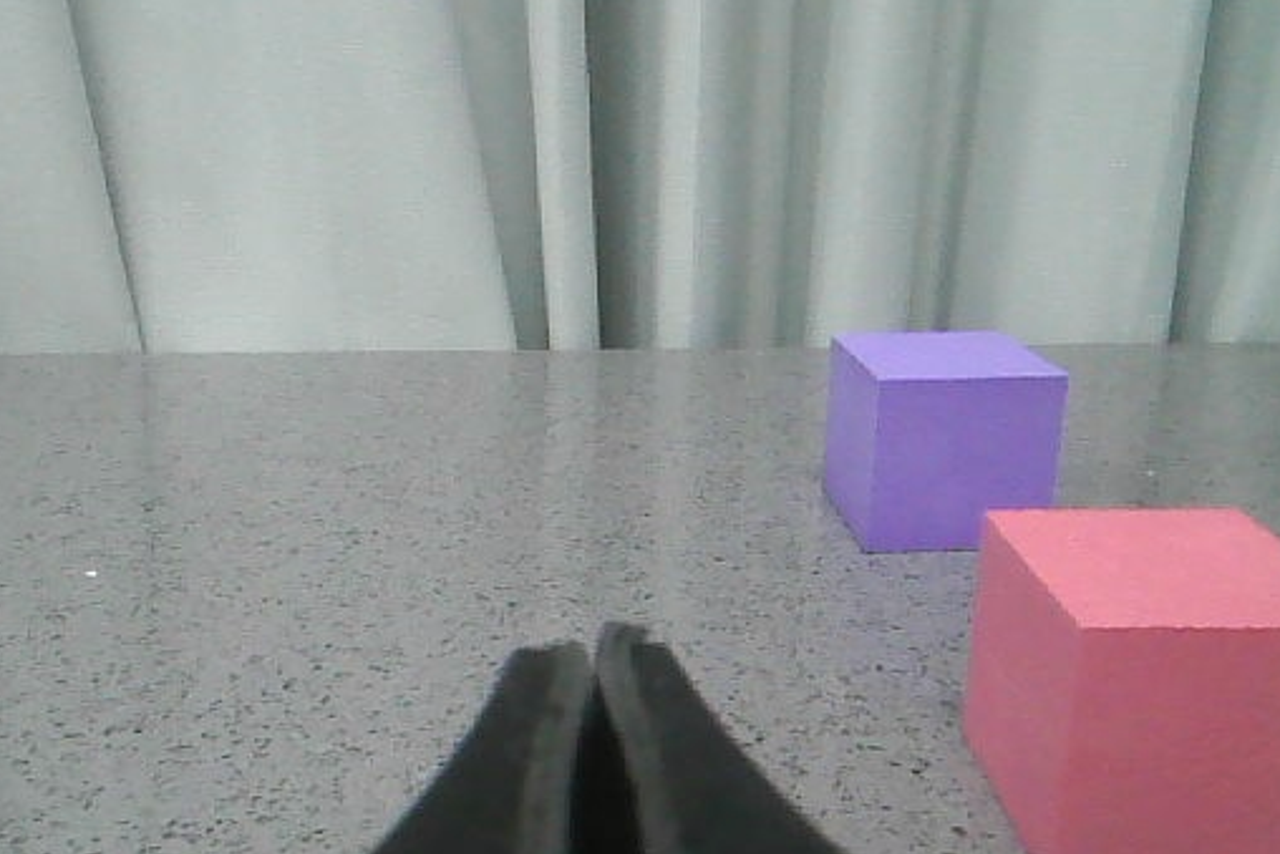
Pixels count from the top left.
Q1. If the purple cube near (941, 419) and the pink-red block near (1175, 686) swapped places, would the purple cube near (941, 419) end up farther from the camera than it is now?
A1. no

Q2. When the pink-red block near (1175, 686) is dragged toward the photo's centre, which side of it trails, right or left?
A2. right

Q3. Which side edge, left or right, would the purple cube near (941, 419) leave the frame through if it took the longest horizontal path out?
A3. left

